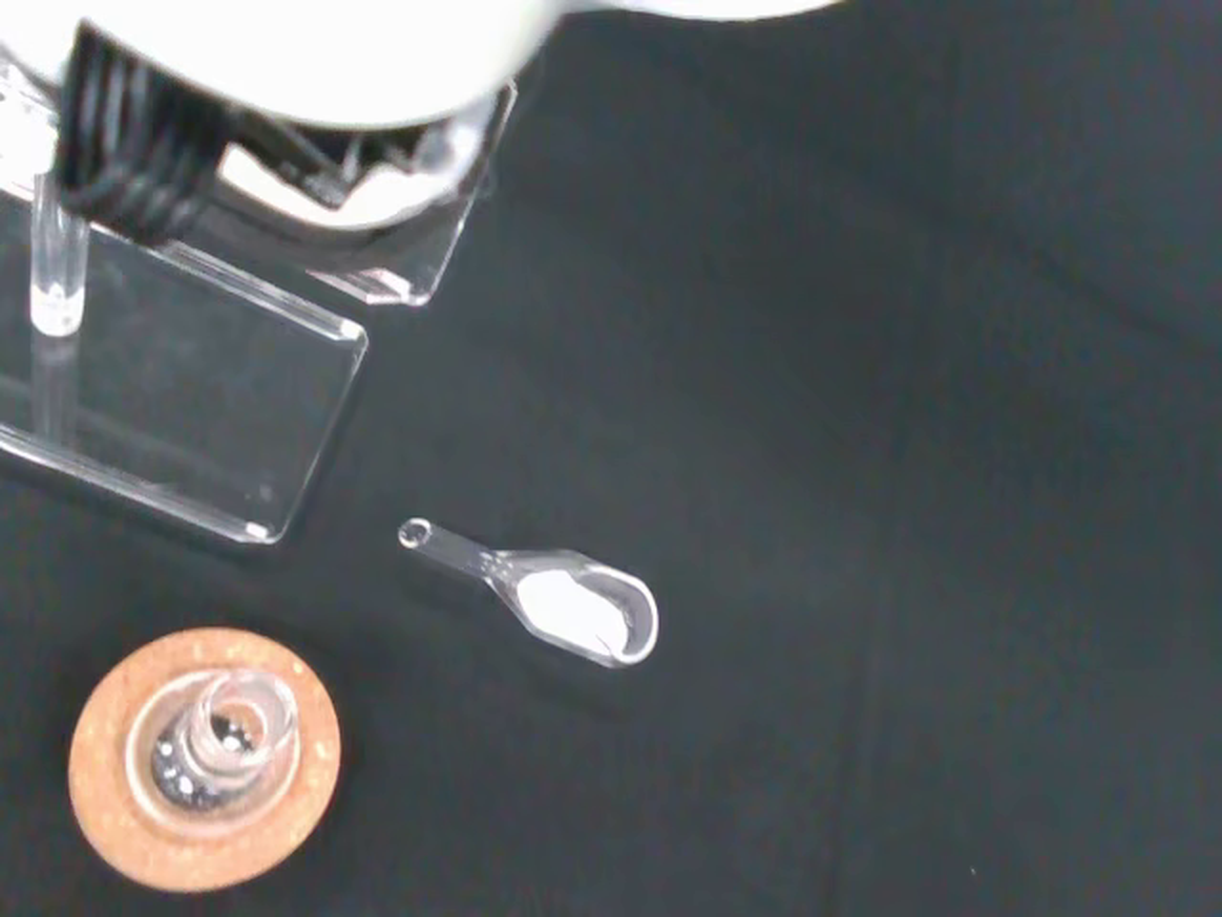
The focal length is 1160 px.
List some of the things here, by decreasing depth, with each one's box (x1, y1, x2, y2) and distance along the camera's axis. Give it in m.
1. clear glass scoop: [399, 518, 659, 669], 0.457 m
2. white powder: [517, 571, 630, 655], 0.454 m

